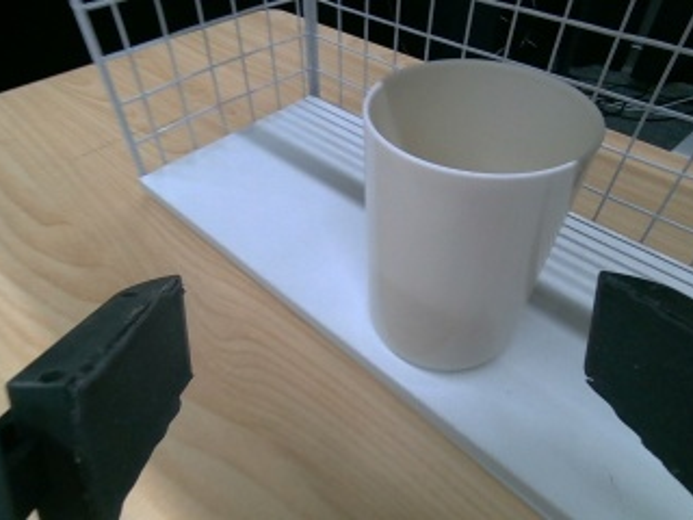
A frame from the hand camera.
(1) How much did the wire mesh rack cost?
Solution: I can't tell the rack's price from the photo.
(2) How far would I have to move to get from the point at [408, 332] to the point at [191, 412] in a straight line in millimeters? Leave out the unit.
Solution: 101
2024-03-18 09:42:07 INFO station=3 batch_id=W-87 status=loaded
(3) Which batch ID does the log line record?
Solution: W-87
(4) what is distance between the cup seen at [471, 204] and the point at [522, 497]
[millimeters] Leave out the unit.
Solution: 119
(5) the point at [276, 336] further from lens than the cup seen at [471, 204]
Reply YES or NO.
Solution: YES
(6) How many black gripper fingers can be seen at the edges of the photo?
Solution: Two
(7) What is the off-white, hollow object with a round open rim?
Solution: It is a cup.
